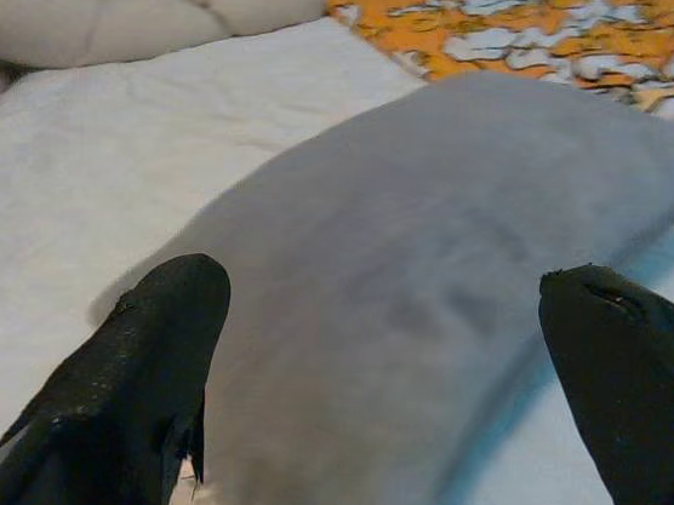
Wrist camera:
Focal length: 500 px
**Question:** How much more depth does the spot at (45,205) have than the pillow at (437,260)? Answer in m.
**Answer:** Roughly 0.357 m

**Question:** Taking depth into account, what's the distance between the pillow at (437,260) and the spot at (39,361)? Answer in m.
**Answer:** Roughly 0.328 m

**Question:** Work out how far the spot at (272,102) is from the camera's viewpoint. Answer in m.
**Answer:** Roughly 0.766 m

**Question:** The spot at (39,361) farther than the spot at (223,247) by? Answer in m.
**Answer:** Roughly 0.129 m

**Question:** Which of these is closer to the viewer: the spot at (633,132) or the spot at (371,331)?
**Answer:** The spot at (371,331)

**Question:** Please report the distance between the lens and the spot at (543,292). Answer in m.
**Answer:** Roughly 0.103 m

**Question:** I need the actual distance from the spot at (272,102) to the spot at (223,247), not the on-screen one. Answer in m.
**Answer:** Roughly 0.558 m

